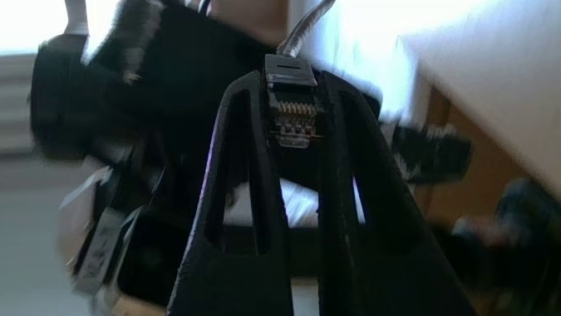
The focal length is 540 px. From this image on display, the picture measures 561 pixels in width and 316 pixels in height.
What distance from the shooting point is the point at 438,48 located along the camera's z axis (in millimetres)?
694

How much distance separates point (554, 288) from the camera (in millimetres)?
685

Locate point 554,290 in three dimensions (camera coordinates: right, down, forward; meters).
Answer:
(0.331, 0.159, 0.685)

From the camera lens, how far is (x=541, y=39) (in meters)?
0.500

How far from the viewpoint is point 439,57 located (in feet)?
2.289

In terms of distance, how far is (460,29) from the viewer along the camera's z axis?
63.8 centimetres

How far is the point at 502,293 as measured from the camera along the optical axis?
69.3 centimetres

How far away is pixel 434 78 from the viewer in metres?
0.717

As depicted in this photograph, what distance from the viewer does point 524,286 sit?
69.0cm

